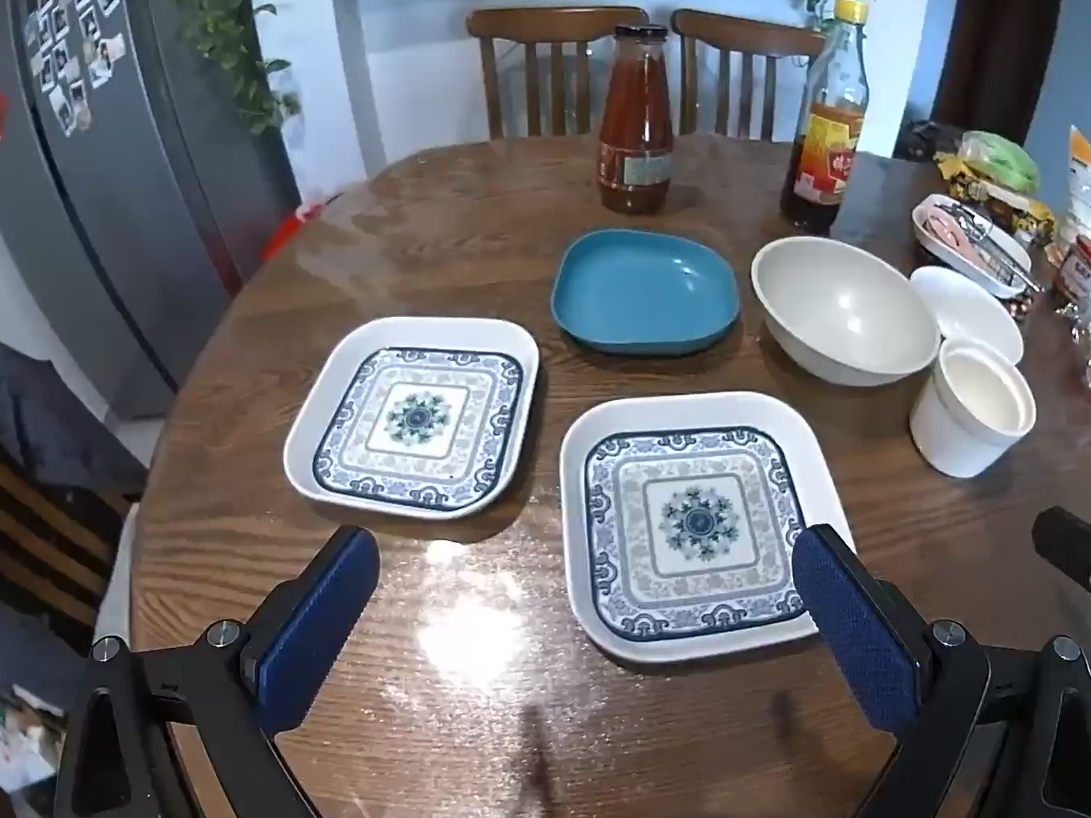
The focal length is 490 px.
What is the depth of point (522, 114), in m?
1.20
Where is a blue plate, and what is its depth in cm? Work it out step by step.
Pixel: (642, 294)
Endpoints: (554, 286), (738, 299)
Size in the image = sqrt((738 - 554)^2 + (299 - 286)^2) = 184 px
True size ≈ 13.4 cm
Distance = focal length * true size / size in the image = 490 * 13.4 / 184 = 35.7 cm
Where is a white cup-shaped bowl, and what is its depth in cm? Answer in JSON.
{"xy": [962, 402], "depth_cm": 22.5}
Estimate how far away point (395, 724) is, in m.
0.18
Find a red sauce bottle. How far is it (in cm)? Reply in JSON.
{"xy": [633, 170], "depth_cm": 42.0}
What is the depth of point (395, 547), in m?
0.24
